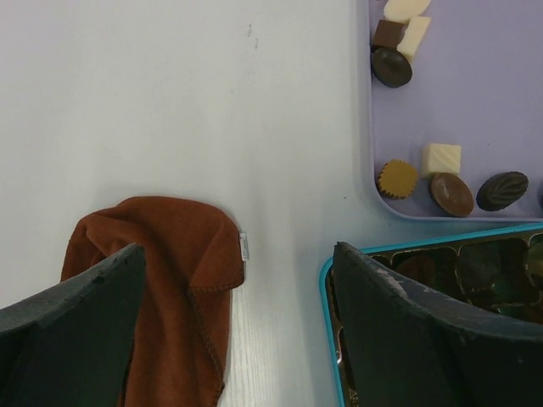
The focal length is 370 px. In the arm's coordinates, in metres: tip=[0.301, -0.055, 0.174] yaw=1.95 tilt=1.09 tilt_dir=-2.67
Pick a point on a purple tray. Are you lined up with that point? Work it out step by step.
Purple tray: pixel (497, 97)
Where the gripper would land, going straight down: (274, 265)
Offset right in the image ≈ 0.185 m
Offset up in the image ≈ 0.130 m
Image right, in the arm's axes = (cos(yaw), sin(yaw)) = (cos(1.95), sin(1.95)) = (-0.370, 0.929)
Image up, in the arm's axes = (-sin(yaw), cos(yaw)) = (-0.929, -0.370)
Move = offset right × image right + offset up × image up = 0.185 × (-0.370, 0.929) + 0.130 × (-0.929, -0.370) = (-0.189, 0.124) m
New position = tip + move = (0.301, -0.055) + (-0.189, 0.124) = (0.112, 0.069) m
Distance to move = √((-0.189)² + 0.124²) = 0.226 m
Lined up (within 0.02 m)? 0.226 ≥ 0.02, so no
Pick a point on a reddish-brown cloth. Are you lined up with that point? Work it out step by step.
Reddish-brown cloth: pixel (185, 232)
Where the gripper would land, going straight down: (274, 265)
Offset right in the image ≈ -0.075 m
Offset up in the image ≈ 0.028 m
Image right, in the arm's axes = (cos(yaw), sin(yaw)) = (cos(1.95), sin(1.95)) = (-0.370, 0.929)
Image up, in the arm's axes = (-sin(yaw), cos(yaw)) = (-0.929, -0.370)
Move = offset right × image right + offset up × image up = -0.075 × (-0.370, 0.929) + 0.028 × (-0.929, -0.370) = (0.002, -0.080) m
New position = tip + move = (0.301, -0.055) + (0.002, -0.080) = (0.303, -0.135) m
Distance to move = √(0.002² + (-0.080)²) = 0.080 m
Lined up (within 0.02 m)? 0.080 ≥ 0.02, so no
